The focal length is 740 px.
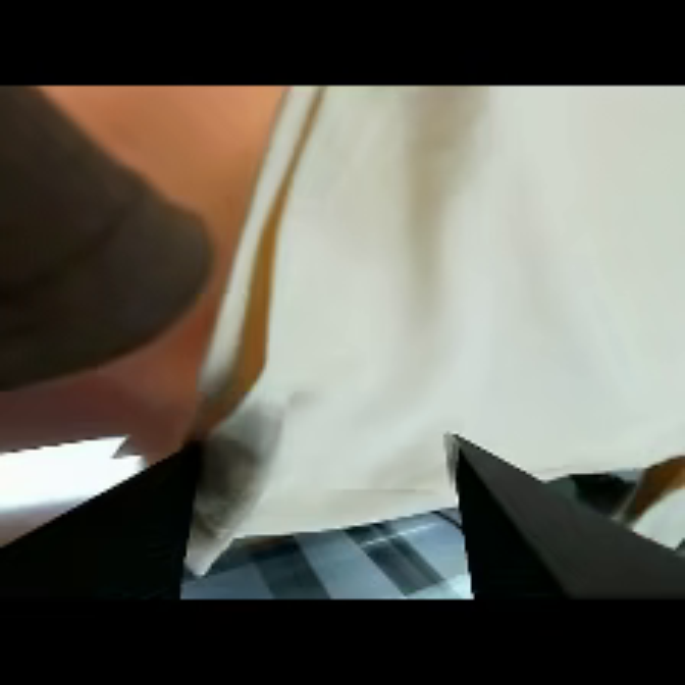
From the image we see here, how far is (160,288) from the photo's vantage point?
143 millimetres

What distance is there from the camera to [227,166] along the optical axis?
14.0 centimetres

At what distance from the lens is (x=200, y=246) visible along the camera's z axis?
144 mm

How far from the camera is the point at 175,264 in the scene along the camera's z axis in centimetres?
14.3

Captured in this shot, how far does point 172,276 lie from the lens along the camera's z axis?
144 mm

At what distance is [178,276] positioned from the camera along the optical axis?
0.475 ft
